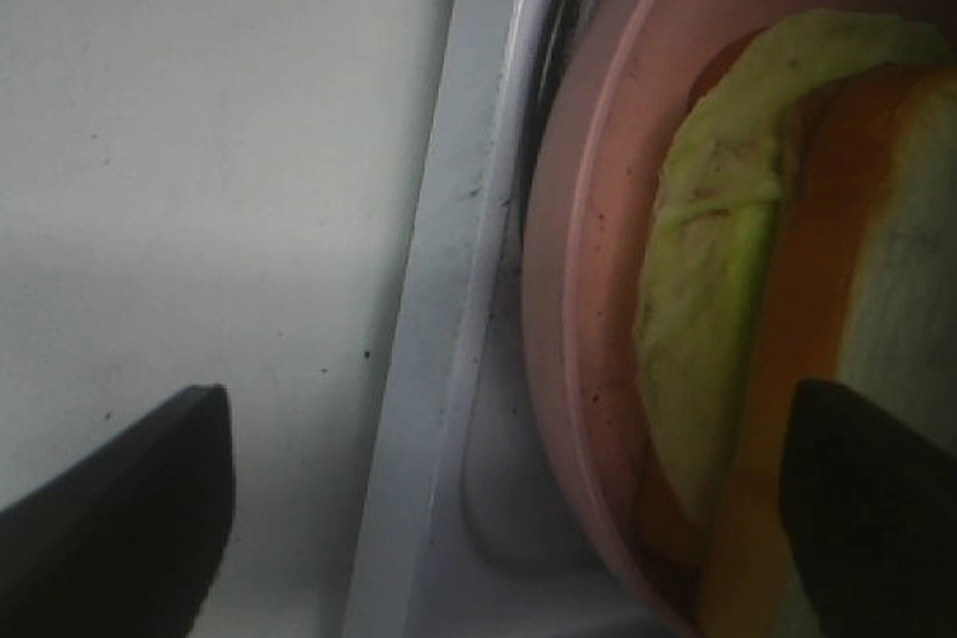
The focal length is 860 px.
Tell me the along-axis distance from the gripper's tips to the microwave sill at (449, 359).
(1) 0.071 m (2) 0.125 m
(1)
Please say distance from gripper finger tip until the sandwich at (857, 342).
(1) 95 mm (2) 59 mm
(1)
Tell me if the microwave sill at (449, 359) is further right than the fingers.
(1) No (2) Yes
(1)
